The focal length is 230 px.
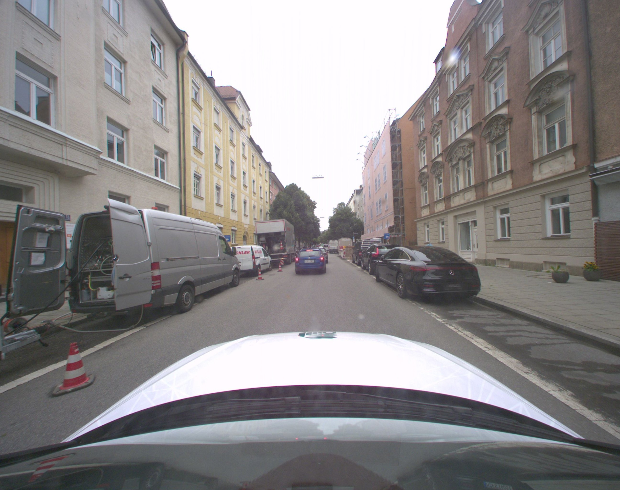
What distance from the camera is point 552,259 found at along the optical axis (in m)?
9.33

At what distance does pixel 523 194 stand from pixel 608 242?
157 inches

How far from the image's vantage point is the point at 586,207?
8.12 m

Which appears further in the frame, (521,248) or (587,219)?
(521,248)

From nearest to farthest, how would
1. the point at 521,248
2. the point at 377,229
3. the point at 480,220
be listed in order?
the point at 521,248
the point at 480,220
the point at 377,229

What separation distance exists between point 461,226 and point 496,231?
379 cm

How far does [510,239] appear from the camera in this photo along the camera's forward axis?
37.7 ft

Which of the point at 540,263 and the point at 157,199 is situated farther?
the point at 157,199

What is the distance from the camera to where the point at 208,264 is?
737 cm

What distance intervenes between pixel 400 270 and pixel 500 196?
30.1 ft

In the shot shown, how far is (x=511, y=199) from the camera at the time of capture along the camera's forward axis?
37.1ft

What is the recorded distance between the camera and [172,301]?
533cm

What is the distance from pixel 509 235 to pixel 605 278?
4.72 m

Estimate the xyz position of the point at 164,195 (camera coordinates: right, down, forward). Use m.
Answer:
(-9.58, -3.07, 14.86)

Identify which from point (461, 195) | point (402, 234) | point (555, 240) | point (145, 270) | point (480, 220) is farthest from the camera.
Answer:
point (402, 234)

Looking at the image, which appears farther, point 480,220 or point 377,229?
point 377,229

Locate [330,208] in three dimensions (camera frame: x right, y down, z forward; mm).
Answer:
(3462, -7173, 48764)

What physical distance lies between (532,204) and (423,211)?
11266 mm

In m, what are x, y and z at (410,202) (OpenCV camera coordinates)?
(10.81, -4.54, 26.21)

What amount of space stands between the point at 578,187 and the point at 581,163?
83 centimetres

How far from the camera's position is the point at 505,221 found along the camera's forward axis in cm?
1239

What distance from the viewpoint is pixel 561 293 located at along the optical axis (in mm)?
6280

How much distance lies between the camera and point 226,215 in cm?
2413
